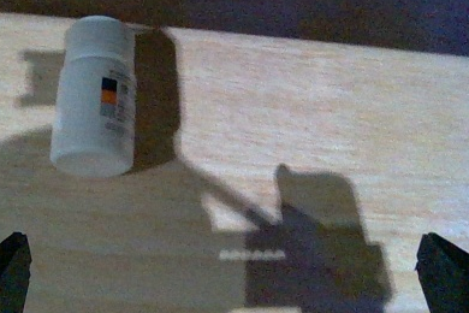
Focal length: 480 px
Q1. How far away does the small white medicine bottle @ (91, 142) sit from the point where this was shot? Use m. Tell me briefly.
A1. 0.157 m from the camera.

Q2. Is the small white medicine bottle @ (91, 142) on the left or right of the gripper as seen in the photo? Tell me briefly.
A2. From what I can see, left.

